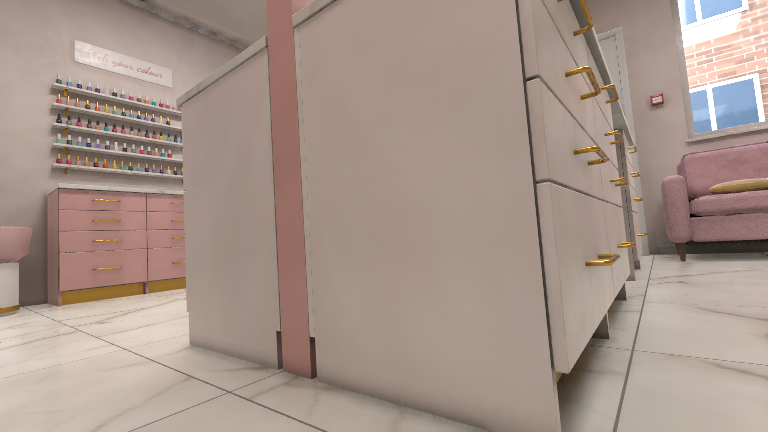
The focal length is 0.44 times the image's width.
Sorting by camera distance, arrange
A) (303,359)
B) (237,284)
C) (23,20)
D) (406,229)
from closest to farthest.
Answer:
(406,229)
(303,359)
(237,284)
(23,20)

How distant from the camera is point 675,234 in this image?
240.7cm

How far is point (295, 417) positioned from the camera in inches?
22.92

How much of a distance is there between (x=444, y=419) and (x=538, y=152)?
1.380ft

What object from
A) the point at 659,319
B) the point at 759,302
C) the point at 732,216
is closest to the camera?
the point at 659,319

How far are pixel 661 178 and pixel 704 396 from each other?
3202 millimetres

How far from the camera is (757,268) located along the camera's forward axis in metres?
1.88

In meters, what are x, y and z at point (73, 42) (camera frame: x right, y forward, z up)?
(-2.425, 2.752, 1.355)

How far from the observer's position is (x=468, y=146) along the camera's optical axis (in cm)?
52.9

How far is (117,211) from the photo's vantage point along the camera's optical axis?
8.379 feet

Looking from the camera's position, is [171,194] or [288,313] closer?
[288,313]

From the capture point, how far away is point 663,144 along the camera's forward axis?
3056 millimetres

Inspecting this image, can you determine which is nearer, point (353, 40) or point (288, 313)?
point (353, 40)

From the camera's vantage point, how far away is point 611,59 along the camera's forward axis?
3.21 m

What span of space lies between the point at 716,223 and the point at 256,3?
403.0 cm

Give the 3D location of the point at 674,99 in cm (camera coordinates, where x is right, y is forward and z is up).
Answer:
(248.6, 301.5, 99.7)

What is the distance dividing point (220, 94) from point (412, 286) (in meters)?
0.80

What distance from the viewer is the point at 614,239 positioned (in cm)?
99.6

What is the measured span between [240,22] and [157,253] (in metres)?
2.39

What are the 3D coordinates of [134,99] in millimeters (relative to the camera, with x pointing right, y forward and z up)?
(-2154, 3042, 1006)

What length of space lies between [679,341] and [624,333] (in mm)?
112

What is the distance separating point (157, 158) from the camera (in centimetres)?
308.1

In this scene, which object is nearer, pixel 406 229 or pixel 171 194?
pixel 406 229
